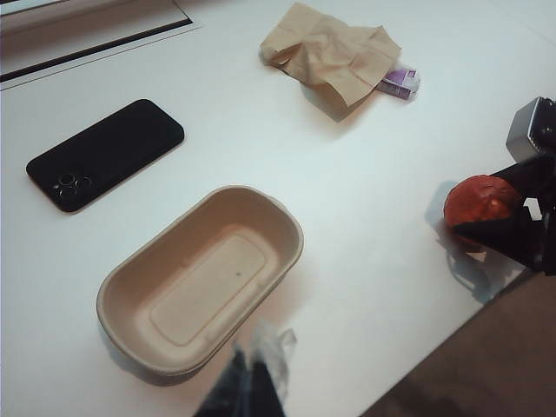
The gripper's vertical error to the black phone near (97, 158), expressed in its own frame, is 9 cm down.
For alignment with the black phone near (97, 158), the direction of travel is left.
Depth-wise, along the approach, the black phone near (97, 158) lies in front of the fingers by 35 cm.
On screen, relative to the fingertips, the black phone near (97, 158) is higher.
